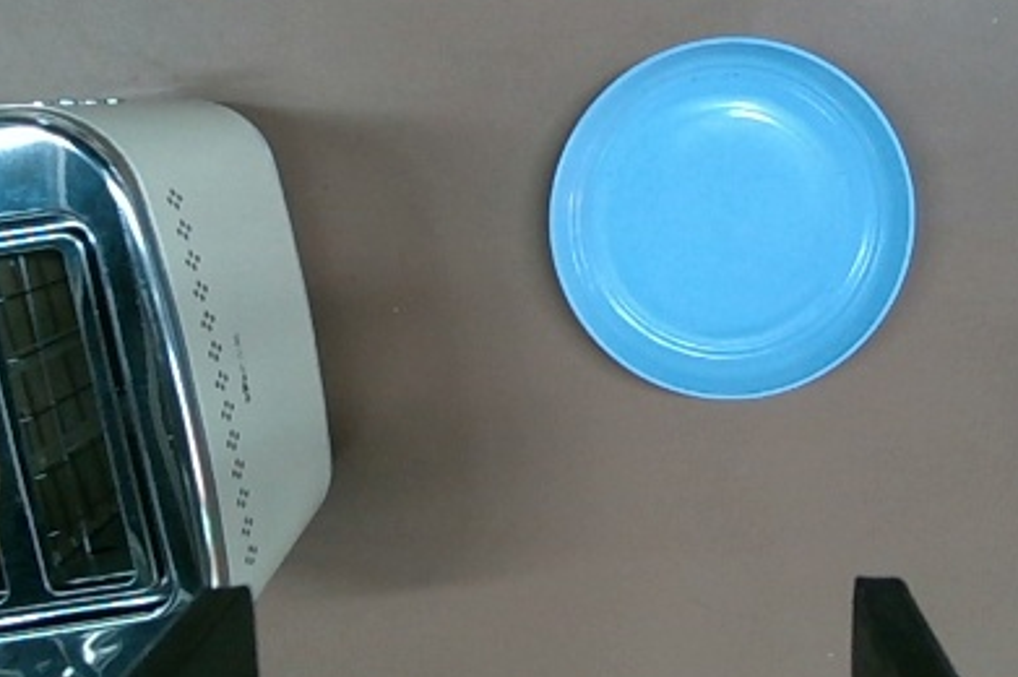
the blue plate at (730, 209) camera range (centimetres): 56.2
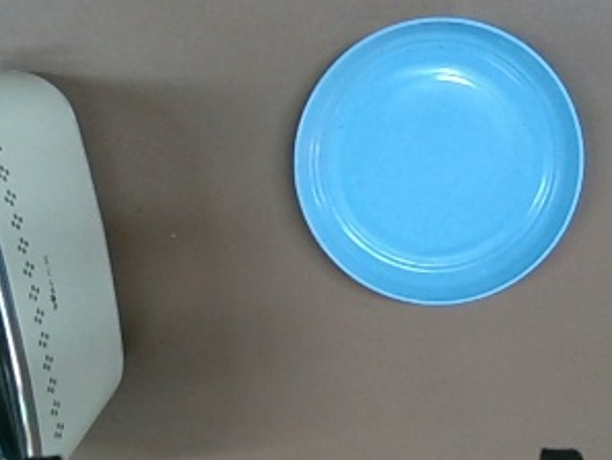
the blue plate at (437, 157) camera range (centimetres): 56.2
